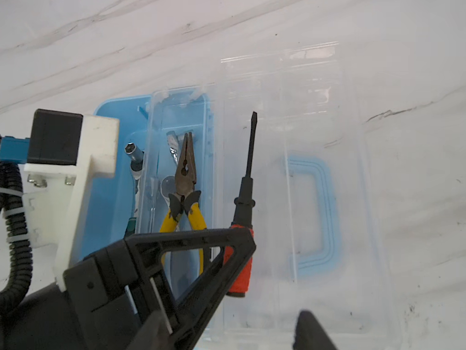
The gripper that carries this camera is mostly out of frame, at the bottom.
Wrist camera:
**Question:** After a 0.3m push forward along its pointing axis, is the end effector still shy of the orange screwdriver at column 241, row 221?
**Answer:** no

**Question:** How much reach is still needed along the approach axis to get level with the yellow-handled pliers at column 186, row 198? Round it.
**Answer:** approximately 0.19m

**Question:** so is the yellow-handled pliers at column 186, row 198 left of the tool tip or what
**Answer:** yes

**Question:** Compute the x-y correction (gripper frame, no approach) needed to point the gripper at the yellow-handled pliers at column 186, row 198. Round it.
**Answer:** left by 0.04m; down by 0.09m

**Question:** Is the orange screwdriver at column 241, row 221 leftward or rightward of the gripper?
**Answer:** right

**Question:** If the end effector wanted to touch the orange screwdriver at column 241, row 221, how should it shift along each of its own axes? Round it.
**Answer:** right by 0.01m; down by 0.05m; forward by 0.12m

